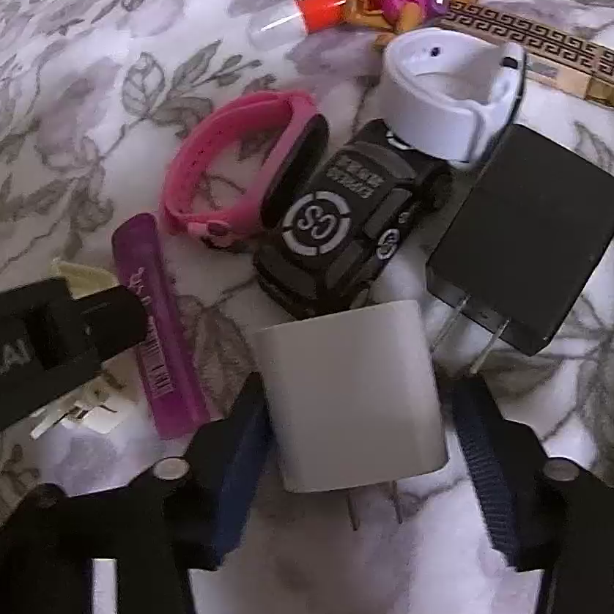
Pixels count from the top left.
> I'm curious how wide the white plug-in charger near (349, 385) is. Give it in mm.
Approximately 39 millimetres.
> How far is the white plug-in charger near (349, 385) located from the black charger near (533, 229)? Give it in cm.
Roughly 5.8 centimetres.
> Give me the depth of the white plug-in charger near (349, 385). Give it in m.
Roughly 0.099 metres.
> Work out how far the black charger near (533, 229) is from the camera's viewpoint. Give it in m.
Somewhere near 0.106 metres.
